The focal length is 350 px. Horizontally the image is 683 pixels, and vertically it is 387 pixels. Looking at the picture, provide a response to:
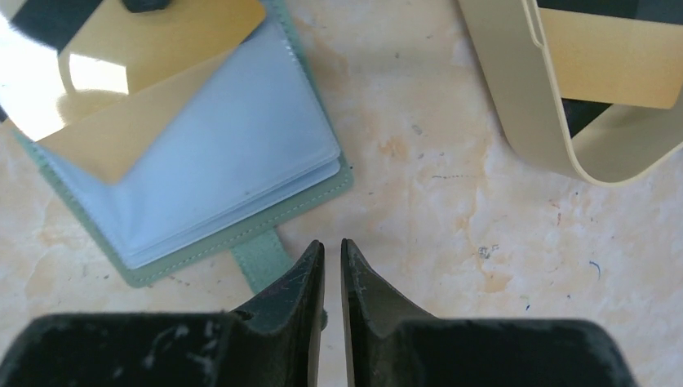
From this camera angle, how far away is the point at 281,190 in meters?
0.144

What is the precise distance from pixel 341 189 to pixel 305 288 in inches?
3.03

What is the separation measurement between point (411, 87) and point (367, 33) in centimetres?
3.1

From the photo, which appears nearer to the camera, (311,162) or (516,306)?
(311,162)

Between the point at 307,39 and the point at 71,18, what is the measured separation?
0.077 metres

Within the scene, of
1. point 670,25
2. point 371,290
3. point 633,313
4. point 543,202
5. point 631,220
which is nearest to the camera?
point 371,290

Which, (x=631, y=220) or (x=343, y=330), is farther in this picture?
(x=631, y=220)

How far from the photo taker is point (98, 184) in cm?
12.6

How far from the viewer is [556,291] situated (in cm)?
23.4

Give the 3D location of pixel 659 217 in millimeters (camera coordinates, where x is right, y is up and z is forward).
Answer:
(225, -17, 246)

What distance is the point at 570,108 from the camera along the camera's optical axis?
0.174 metres

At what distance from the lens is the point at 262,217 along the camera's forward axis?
0.494 feet

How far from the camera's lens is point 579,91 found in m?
0.159

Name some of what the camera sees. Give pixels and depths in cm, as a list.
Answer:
- tan oval dish (506,96): 15.6 cm
- black card (588,116): 17.9 cm

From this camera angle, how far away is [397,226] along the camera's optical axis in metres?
0.179

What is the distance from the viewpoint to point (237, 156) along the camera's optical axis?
0.135 metres

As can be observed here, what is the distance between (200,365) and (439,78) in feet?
0.524

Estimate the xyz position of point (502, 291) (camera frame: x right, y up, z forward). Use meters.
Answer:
(0.100, -0.060, 0.217)
